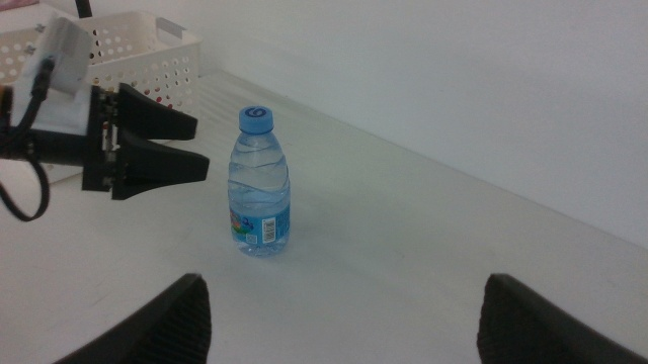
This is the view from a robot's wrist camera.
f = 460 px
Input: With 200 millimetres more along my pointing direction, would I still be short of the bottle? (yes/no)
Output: yes
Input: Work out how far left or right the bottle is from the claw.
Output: left 72 millimetres
